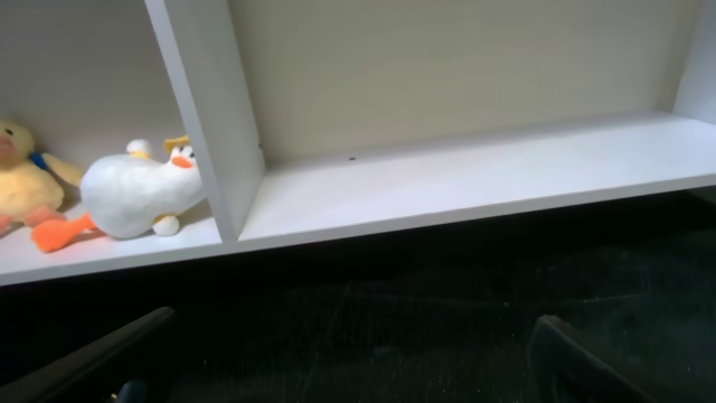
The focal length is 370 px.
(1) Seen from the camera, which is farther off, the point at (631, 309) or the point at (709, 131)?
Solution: the point at (709, 131)
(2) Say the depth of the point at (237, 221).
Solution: 32.3 centimeters
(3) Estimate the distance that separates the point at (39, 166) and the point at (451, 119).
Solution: 47.8 centimeters
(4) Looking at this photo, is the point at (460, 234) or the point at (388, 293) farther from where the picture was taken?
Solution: the point at (460, 234)
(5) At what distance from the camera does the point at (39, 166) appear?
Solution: 39.5 centimeters
